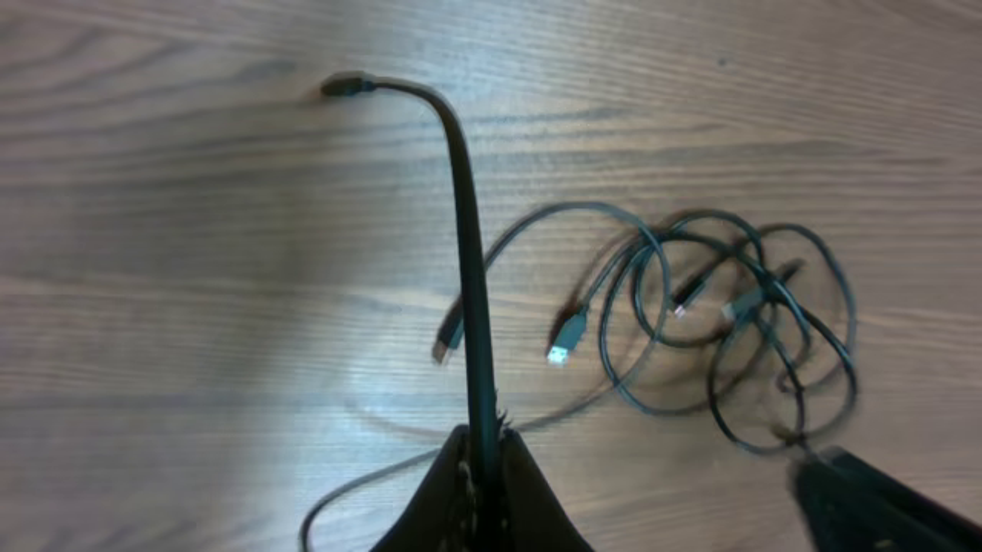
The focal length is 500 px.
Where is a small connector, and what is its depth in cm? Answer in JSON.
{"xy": [571, 331], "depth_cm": 32.6}
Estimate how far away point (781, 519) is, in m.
0.45
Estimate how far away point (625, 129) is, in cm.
30.3
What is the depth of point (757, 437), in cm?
40.9
